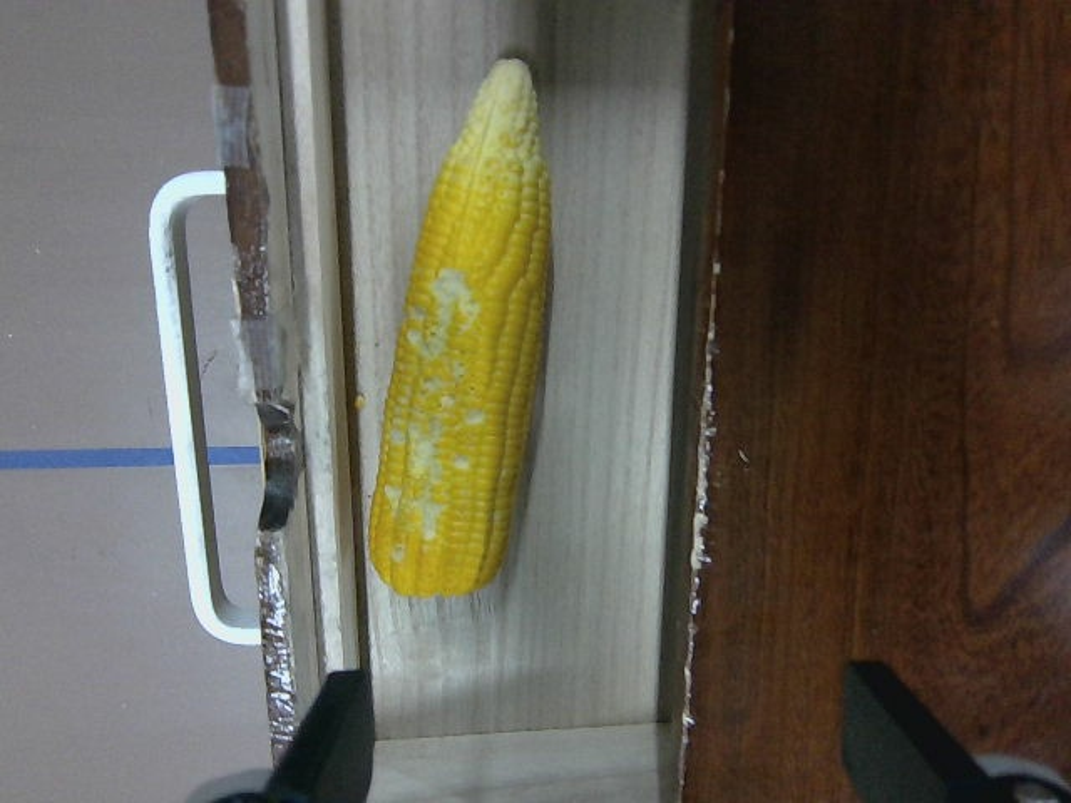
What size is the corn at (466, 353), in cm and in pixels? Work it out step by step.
Real size ≈ 18.3 cm
Opposite edges: (429, 595), (513, 61)
Size in the image = √((513 − 429)² + (595 − 61)²) = 541 px
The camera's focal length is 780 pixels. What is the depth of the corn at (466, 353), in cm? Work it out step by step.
Distance = focal length × real size / size in the image = 780 × 18.3 / 541 = 26.4 cm
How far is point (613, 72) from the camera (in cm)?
27.8
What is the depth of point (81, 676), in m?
0.432
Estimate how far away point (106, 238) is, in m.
0.379
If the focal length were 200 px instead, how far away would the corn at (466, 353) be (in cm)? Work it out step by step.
Distance = focal length × real size / size in the image = 200 × 18.3 / 541 = 6.8 cm
